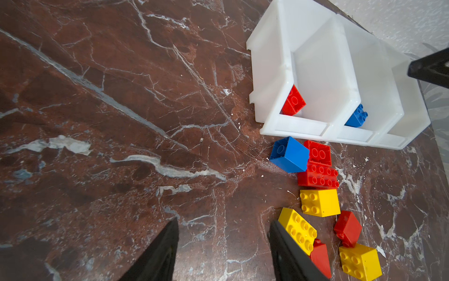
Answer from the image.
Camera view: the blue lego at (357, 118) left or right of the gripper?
The blue lego at (357, 118) lies to the gripper's right.

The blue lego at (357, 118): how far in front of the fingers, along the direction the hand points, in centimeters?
Measured along the approach axis, the fingertips are short of the blue lego at (357, 118) by 19.9 cm.

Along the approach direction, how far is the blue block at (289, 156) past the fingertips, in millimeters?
Only counting the approach direction, the blue block at (289, 156) is forward of the fingertip plane by 115 mm.

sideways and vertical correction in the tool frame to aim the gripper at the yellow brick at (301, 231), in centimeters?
Aligning the claw with the yellow brick at (301, 231) in the gripper's own frame takes 10.3 cm to the right and 10.4 cm down.

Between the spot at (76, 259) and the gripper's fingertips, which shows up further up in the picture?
In the picture, the gripper's fingertips appear further up.

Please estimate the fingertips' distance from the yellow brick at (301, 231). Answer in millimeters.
Measured from the fingertips, the yellow brick at (301, 231) is 163 mm away.

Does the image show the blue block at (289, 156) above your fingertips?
Yes.

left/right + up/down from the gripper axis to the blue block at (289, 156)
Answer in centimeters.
In the gripper frame, pointing the fingers straight at the blue block at (289, 156) calls for a shift of 8.8 cm to the right and 2.5 cm down.

